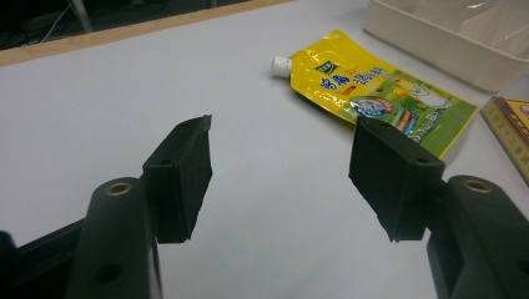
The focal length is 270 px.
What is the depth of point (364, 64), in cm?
34.6
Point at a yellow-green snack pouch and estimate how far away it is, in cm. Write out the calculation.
Pixel: (342, 77)
Endpoints: (299, 51), (456, 139)
Apparent span = sqrt((456 - 299)**2 + (139 - 51)**2) = 180 px
Real span ~ 20.0 cm
Depth = focal length * real span / apparent span = 270 * 20.0 / 180 = 30.0 cm
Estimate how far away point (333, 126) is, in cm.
27.2
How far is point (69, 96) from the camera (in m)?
0.261
